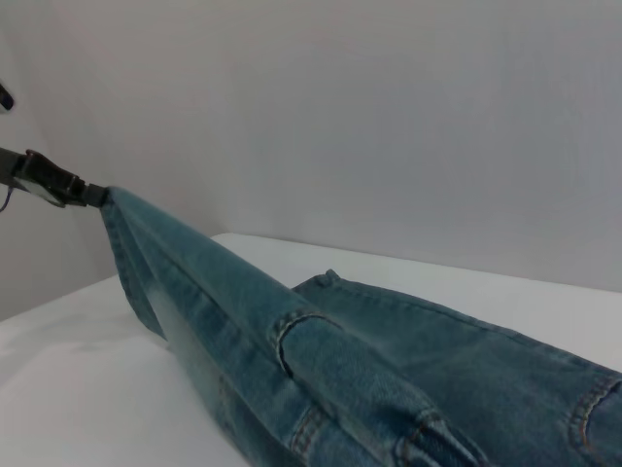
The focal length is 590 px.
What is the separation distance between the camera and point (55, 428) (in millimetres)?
522

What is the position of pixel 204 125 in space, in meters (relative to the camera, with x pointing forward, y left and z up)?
(0.948, 0.182, 0.176)

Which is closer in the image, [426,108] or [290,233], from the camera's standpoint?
[426,108]

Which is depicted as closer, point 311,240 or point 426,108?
point 426,108

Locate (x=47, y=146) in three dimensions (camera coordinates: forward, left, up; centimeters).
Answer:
(162.8, 74.1, 24.2)

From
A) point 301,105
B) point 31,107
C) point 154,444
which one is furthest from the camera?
point 31,107

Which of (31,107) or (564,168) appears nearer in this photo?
(564,168)

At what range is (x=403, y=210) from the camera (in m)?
0.68

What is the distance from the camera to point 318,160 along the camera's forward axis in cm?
76.5

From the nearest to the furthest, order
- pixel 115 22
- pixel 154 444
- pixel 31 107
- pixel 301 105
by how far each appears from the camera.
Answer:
1. pixel 154 444
2. pixel 301 105
3. pixel 115 22
4. pixel 31 107

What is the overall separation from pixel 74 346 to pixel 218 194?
395mm

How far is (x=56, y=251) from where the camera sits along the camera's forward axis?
165.3cm

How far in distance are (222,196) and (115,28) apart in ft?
1.16

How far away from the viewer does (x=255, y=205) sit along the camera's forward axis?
940mm

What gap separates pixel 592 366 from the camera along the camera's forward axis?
40.8 cm

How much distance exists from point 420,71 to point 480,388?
1.003 feet

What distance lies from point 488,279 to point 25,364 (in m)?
0.53

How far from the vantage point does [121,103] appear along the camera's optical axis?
45.44 inches

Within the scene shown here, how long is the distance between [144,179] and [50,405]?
0.72 m

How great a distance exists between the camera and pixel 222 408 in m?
0.44

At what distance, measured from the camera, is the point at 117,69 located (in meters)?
1.11

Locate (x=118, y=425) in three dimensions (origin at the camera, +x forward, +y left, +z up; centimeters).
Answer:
(50.1, 16.8, -16.1)

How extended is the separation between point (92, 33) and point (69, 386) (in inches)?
30.03
